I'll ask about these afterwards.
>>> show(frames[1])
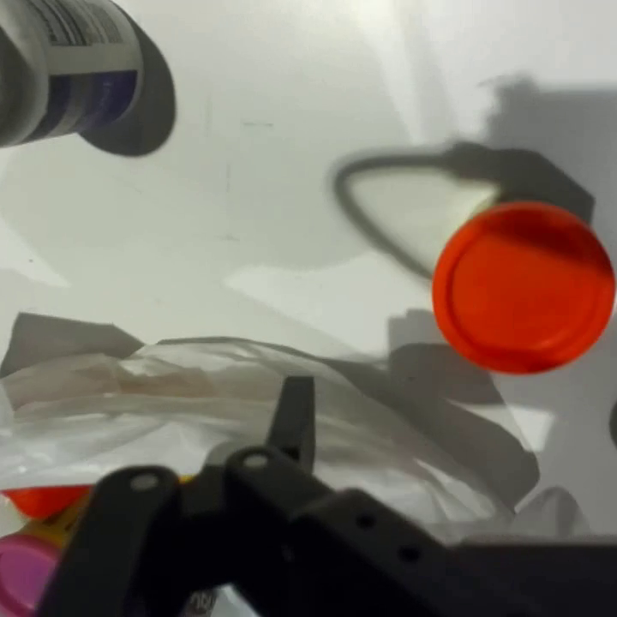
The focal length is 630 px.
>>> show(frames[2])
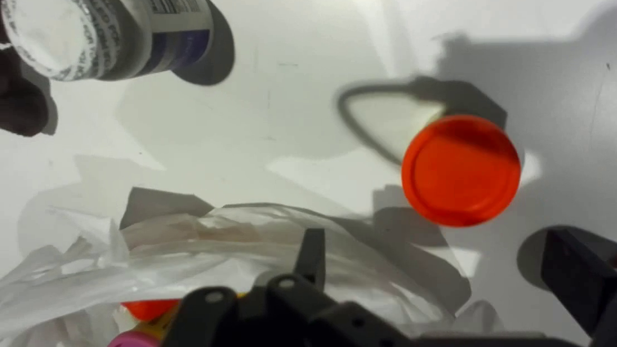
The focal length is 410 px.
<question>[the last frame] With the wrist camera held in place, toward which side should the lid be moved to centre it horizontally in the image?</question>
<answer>Left</answer>
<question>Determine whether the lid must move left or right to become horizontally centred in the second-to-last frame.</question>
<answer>Left</answer>
